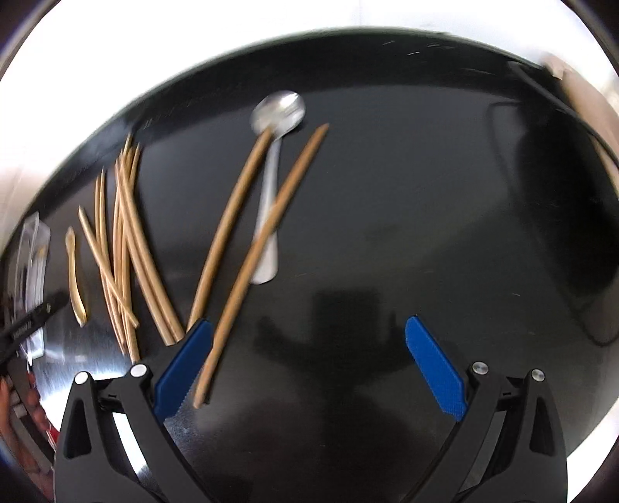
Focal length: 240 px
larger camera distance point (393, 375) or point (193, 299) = point (193, 299)
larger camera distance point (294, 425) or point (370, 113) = point (370, 113)
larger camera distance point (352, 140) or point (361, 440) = point (352, 140)
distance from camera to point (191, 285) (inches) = 6.1
